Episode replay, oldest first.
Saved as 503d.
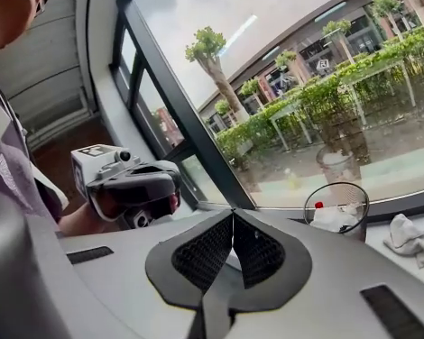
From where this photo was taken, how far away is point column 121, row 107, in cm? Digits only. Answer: 127
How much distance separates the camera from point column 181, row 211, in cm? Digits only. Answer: 142
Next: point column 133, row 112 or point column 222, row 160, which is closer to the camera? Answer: point column 222, row 160
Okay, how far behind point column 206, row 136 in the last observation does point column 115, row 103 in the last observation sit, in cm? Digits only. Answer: 49
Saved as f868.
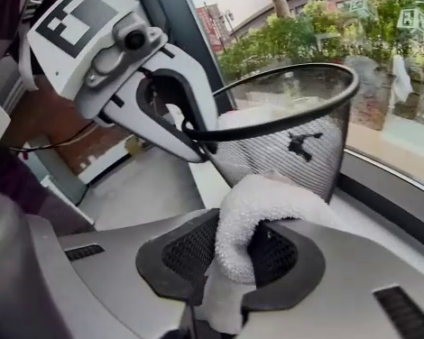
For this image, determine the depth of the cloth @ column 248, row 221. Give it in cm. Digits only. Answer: 9
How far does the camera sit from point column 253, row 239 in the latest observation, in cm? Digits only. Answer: 9
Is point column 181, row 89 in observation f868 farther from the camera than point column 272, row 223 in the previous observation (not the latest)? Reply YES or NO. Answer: YES
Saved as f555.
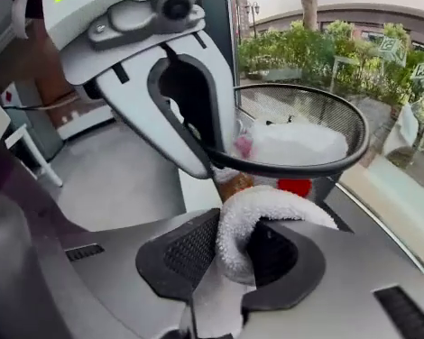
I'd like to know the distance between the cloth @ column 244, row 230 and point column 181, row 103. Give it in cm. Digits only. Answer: 13
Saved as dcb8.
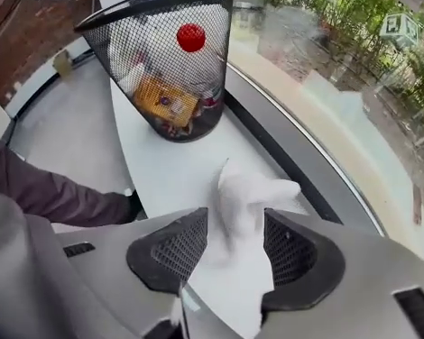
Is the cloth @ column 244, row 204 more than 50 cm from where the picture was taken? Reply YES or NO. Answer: NO
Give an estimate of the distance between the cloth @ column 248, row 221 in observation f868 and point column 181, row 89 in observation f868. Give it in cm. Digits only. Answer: 12
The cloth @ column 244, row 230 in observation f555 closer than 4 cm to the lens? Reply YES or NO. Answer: NO
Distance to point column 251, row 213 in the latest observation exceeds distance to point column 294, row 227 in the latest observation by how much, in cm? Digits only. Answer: 14
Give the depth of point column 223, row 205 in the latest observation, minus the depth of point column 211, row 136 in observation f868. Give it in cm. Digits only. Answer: 12
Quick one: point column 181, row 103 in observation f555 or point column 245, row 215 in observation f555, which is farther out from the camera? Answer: point column 181, row 103 in observation f555
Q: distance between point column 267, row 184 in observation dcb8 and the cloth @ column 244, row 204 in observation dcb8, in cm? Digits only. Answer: 5
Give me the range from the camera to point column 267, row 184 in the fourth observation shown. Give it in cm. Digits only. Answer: 20
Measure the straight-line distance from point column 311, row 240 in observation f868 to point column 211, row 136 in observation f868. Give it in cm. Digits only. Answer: 9
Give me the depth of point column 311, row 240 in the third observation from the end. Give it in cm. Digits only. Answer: 6
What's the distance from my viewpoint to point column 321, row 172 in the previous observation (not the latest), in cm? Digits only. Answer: 9
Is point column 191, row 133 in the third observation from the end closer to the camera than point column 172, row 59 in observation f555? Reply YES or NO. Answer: NO
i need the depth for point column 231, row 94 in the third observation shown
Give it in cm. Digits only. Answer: 11
